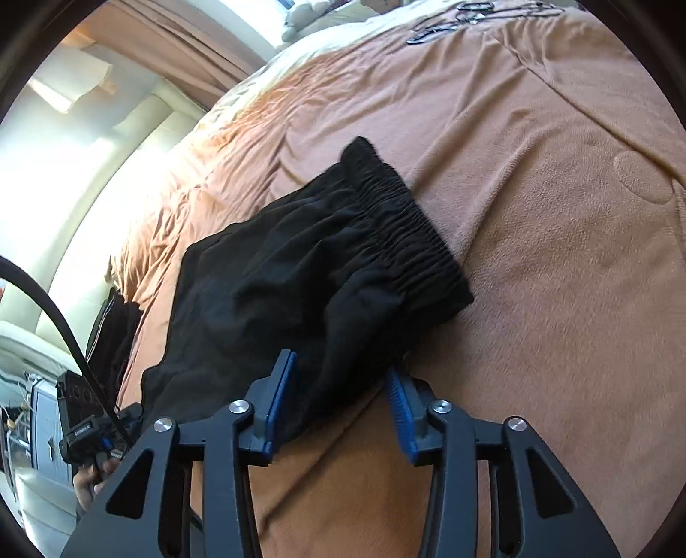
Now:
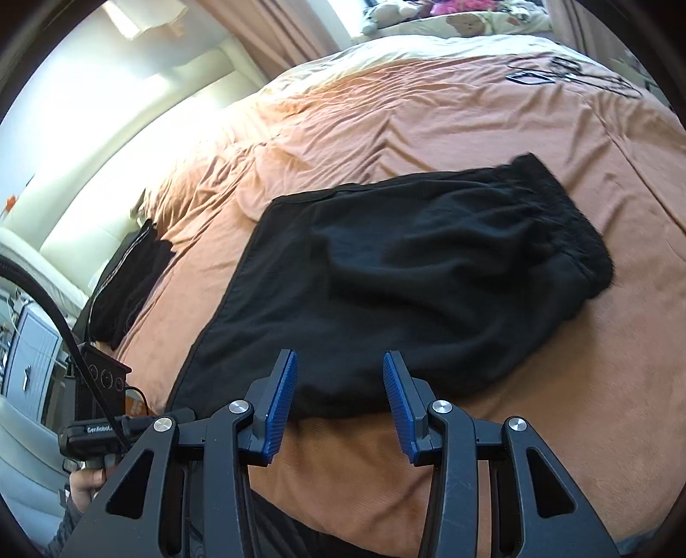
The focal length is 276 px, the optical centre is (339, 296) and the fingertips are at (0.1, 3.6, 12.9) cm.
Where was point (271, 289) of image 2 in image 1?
[199, 332]
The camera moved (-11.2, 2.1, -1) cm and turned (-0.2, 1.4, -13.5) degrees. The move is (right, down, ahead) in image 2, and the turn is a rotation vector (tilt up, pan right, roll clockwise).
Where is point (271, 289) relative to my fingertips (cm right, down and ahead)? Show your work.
Match in image 1: (199, 332)
Lens distortion: too large to triangulate
Depth ≈ 26.6 cm
Right of the camera = (x − centre x) × depth / focal length = (271 − 339) × 26.6 / 276 = -6.6 cm
Down from the camera = (y − centre y) × depth / focal length = (289 − 296) × 26.6 / 276 = -0.7 cm
Offset = (right, down, depth) − fingertips = (-6.6, -0.7, 26.6) − (0.1, 3.6, 12.9) = (-6.7, -4.3, 13.7) cm
Between the fingers? no
